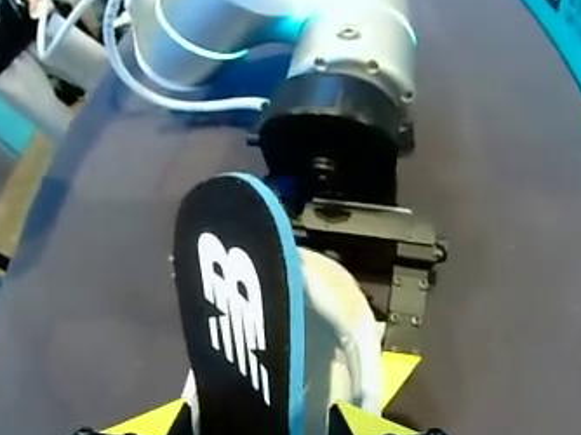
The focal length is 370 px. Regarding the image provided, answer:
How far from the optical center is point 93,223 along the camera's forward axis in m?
0.329

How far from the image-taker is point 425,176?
0.270 meters

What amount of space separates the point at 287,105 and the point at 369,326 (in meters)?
0.099

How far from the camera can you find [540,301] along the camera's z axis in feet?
0.663

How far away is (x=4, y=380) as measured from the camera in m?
0.261

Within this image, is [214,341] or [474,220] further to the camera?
[474,220]

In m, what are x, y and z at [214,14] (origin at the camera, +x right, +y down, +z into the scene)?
(-0.053, -0.156, 0.244)

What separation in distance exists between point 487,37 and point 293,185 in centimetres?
33.3

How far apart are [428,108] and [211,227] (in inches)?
10.31

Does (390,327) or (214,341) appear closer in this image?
(214,341)

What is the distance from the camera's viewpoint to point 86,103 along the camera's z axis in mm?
462

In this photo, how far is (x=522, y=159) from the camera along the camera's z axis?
25.9 cm

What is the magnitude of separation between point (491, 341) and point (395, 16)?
24.2 centimetres

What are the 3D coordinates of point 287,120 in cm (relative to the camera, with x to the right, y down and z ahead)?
(-0.1, -4.3, 15.9)

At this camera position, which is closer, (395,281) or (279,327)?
(279,327)

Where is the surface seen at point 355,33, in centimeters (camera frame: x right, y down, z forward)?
(4.6, -12.7, 22.8)

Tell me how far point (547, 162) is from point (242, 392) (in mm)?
295

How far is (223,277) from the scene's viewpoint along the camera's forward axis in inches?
4.37

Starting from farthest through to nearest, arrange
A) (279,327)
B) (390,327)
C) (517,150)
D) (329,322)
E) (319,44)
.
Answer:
(517,150) → (319,44) → (390,327) → (329,322) → (279,327)

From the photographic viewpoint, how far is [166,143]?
14.13 inches

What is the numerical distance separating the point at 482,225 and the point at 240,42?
0.773ft

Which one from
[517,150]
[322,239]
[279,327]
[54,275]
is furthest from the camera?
[54,275]

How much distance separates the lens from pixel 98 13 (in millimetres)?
1927
